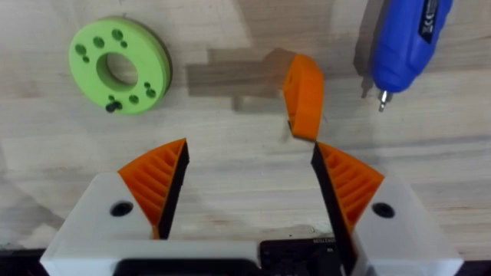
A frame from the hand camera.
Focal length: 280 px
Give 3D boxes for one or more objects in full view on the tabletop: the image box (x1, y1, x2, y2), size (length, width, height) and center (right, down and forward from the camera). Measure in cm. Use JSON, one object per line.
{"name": "orange plastic part", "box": [282, 54, 324, 140], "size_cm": [4.3, 2.2, 9.0], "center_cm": [4.9, -4.3, 24.4]}
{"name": "green round disc", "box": [69, 18, 171, 113], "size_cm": [8.8, 8.6, 2.1], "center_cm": [-11.7, -6.8, 26.8]}

